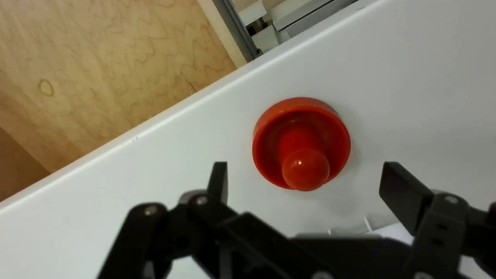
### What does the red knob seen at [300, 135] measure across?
That'd be about 74 mm.

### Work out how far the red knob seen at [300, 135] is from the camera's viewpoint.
Maybe 208 mm.

